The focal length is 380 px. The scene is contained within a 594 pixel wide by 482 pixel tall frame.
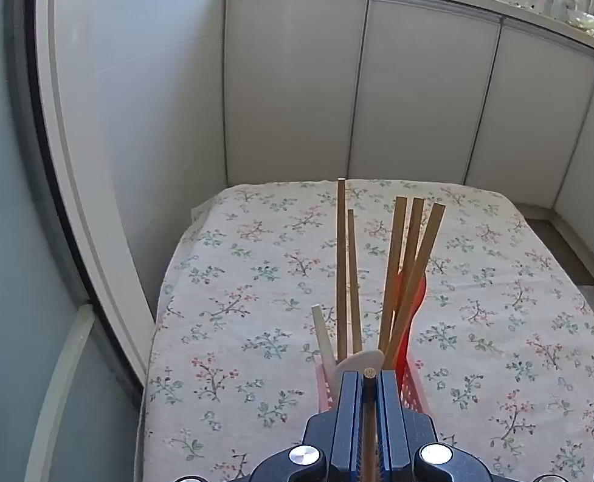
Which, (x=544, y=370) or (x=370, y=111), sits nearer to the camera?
(x=544, y=370)

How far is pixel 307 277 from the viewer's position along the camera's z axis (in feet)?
1.687

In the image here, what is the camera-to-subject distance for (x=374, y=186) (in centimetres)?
71.5

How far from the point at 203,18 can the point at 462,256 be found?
81.9cm

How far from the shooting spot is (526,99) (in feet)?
3.262

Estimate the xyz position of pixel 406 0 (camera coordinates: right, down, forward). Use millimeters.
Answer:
(269, -701, 883)

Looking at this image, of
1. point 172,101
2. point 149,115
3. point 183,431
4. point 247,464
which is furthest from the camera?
point 172,101

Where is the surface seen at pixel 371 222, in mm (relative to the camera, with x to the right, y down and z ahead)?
(125, -32, 623)

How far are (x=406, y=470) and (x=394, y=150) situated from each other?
1174 mm

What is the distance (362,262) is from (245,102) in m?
0.775

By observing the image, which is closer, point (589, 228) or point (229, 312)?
point (229, 312)

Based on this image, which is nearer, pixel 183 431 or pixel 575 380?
pixel 183 431

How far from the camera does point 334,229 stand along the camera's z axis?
0.607 meters

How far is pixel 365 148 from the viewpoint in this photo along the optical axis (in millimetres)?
1159

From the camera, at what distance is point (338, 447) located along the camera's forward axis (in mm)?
79

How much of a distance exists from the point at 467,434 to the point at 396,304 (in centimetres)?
17.6

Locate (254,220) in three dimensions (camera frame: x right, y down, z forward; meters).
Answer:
(-0.072, -0.034, 0.625)

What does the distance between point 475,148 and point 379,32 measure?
1.637 ft

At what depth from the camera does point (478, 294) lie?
0.483m

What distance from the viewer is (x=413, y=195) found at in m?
0.691

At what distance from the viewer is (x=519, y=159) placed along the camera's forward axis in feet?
3.672

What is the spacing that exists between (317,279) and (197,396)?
23.0cm

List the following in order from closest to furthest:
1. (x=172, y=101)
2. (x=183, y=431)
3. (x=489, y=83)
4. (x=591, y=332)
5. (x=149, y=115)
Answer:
(x=183, y=431) → (x=591, y=332) → (x=149, y=115) → (x=172, y=101) → (x=489, y=83)
